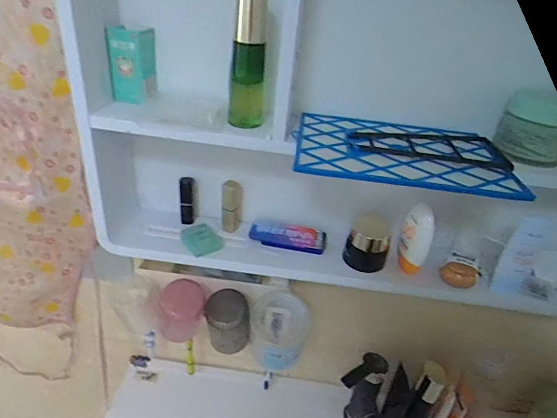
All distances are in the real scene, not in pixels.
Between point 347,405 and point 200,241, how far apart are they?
0.470m

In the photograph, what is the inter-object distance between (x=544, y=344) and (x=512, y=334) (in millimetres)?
48

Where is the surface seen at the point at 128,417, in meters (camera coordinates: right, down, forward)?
(-0.277, 0.384, 0.726)

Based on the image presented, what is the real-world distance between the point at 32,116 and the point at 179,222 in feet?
0.815

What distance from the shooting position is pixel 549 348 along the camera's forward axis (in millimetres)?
628

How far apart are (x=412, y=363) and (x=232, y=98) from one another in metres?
0.582

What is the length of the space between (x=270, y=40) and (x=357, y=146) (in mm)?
148

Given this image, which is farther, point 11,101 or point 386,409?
point 386,409

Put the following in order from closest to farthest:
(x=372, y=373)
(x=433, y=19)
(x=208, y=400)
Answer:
(x=433, y=19)
(x=372, y=373)
(x=208, y=400)

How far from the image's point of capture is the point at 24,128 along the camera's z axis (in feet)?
1.864

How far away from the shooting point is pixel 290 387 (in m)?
0.789

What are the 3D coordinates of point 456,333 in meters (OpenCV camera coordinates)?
(0.300, 0.210, 0.668)

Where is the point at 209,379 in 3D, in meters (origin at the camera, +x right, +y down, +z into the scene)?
(-0.136, 0.337, 0.779)

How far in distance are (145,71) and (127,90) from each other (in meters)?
0.033

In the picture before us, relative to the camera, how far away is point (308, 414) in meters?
0.755

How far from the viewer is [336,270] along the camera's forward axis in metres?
0.537

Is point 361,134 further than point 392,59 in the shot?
No

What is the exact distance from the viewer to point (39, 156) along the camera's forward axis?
1.901ft

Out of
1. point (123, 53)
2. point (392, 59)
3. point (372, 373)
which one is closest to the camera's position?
point (123, 53)

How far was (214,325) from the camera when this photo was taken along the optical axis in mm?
562

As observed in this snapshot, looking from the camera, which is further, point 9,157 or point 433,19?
point 9,157

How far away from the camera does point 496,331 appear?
0.639m

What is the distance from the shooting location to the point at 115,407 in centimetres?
73.1
